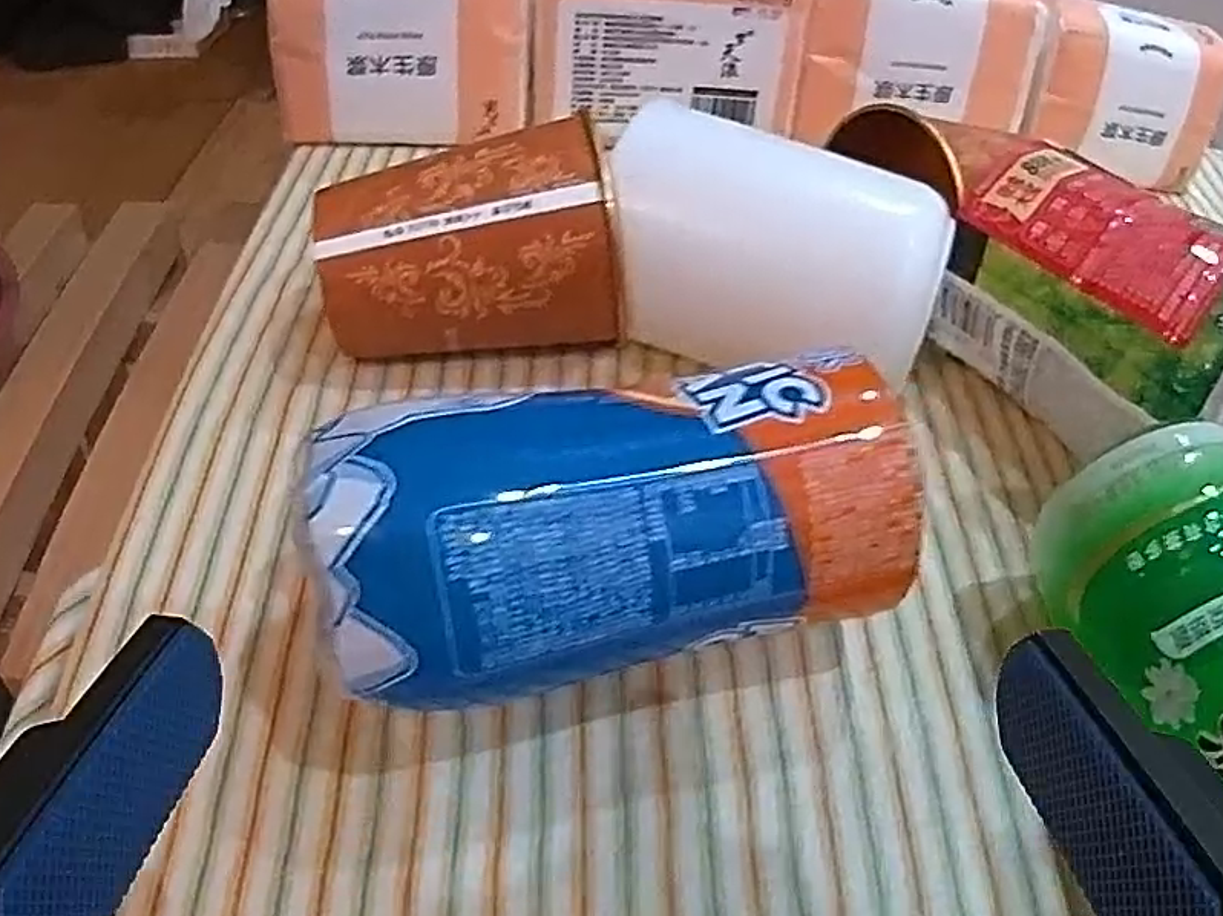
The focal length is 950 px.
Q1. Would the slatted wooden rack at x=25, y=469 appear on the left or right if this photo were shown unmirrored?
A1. Left.

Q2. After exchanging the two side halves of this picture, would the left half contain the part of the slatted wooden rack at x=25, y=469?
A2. No.

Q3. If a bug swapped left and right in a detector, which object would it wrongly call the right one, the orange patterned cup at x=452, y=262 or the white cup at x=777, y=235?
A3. The orange patterned cup.

